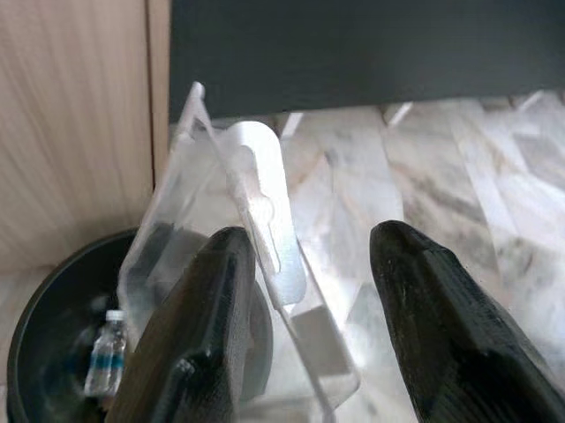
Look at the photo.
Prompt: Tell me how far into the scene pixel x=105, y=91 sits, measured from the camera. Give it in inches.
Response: Approx. 13 in.

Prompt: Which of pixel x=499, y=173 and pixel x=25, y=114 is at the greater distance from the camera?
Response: Pixel x=499, y=173.

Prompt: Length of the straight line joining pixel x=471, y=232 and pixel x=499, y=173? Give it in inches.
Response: Approx. 12 in.

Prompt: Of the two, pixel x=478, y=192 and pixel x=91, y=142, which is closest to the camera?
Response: Pixel x=91, y=142.

